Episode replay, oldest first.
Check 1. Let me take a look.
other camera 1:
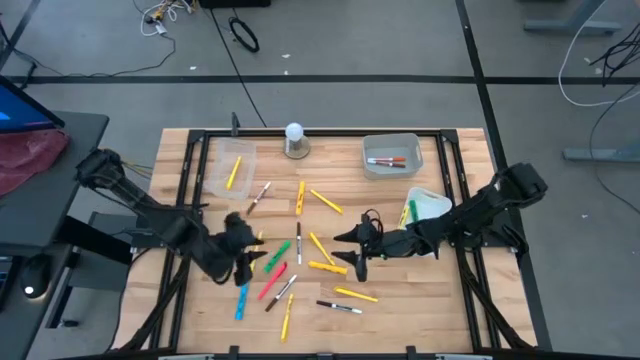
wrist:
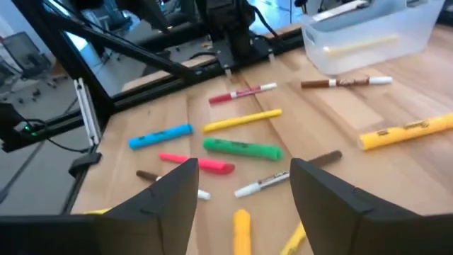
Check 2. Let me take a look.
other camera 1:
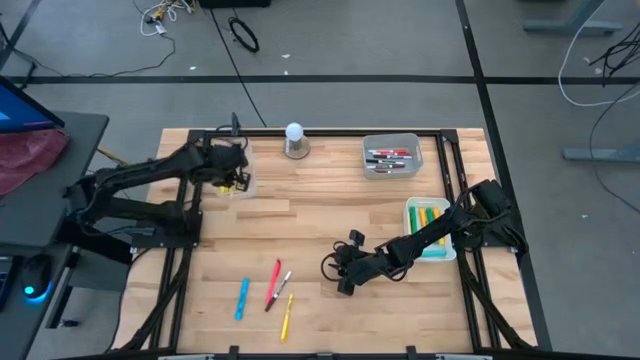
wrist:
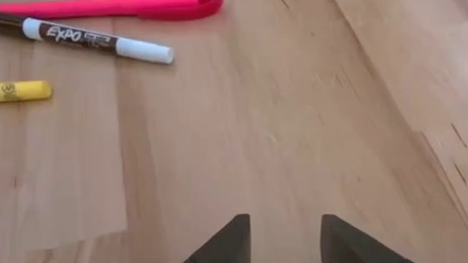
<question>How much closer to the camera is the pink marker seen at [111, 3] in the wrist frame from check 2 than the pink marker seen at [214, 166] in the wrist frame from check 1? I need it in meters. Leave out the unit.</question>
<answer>0.109</answer>
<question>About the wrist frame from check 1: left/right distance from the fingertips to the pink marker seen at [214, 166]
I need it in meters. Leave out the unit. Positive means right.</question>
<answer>-0.025</answer>
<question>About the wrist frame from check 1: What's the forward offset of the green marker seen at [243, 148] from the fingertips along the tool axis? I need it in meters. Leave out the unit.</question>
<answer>0.193</answer>
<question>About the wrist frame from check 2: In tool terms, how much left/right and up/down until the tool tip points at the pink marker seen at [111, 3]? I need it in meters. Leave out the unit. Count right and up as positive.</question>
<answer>(-0.097, +0.077)</answer>
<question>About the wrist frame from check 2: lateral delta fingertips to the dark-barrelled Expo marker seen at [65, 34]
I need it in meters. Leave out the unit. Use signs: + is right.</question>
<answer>-0.117</answer>
